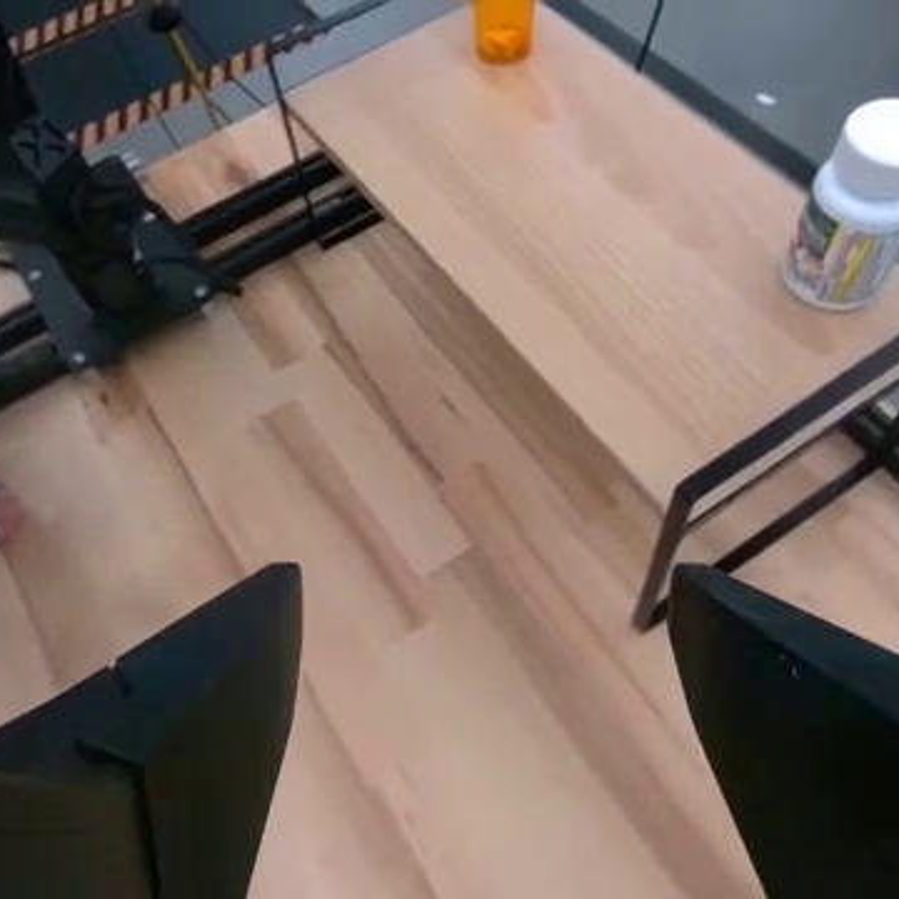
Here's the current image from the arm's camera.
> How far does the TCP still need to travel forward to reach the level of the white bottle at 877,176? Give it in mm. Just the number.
276
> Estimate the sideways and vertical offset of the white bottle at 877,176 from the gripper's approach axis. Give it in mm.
189 right, 46 up
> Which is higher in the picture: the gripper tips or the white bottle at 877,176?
the white bottle at 877,176
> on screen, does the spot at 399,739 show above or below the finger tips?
below
